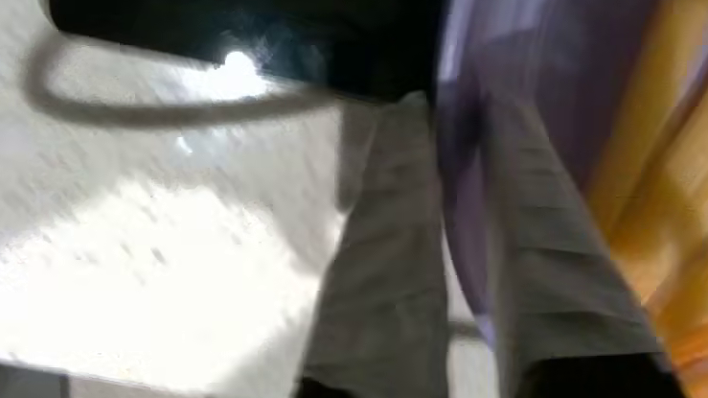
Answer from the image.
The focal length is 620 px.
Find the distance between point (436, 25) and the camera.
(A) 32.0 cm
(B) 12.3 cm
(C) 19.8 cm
B
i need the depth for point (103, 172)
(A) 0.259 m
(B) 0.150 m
B
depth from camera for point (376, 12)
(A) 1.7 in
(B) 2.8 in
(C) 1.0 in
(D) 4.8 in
D
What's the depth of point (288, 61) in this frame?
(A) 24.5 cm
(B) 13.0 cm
B
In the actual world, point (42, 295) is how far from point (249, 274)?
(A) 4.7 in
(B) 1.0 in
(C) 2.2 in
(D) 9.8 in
C
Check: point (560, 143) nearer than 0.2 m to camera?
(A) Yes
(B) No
A
